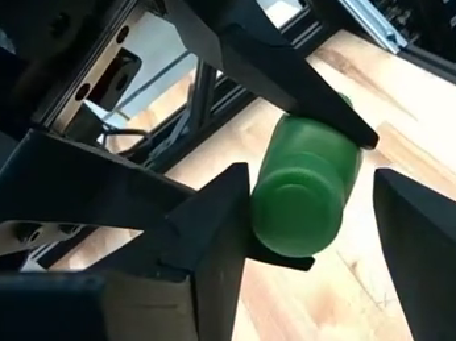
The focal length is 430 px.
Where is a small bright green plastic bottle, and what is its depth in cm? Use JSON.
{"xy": [313, 157], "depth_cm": 10.6}
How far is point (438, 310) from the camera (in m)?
0.074
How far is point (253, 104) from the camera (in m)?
0.496
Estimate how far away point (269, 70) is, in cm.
11.5
